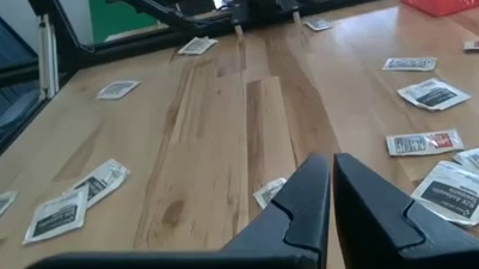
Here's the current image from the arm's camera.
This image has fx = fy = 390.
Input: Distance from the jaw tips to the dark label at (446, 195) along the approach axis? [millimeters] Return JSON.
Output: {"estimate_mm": 146}
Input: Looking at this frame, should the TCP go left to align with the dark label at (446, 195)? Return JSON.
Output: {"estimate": false}
